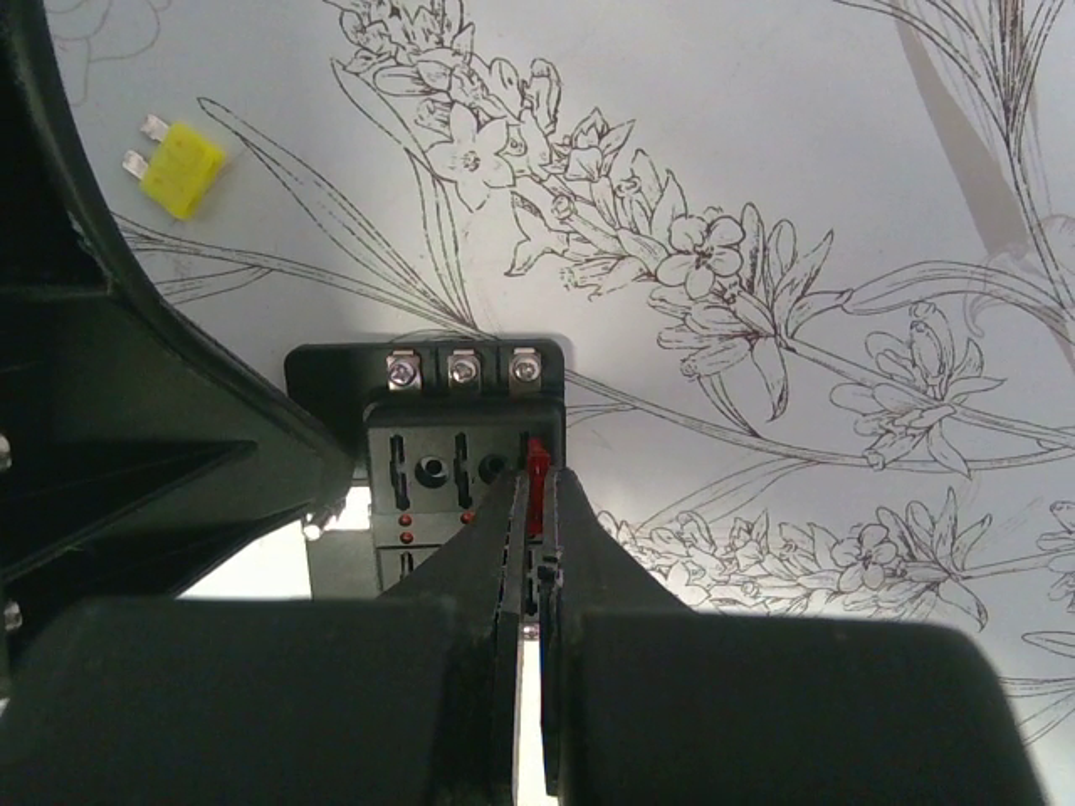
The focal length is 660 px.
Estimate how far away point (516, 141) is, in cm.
15.8
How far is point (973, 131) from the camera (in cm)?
16.1
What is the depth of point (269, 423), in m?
0.130
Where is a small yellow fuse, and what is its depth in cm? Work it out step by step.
Pixel: (185, 167)
Edges: (150, 197), (193, 129)
Size in pixels = sqrt((193 - 150)^2 + (197 - 129)^2) = 80 px
Real size ≈ 1.9 cm
Depth = focal length * real size / size in pixels = 660 * 1.9 / 80 = 15.7 cm
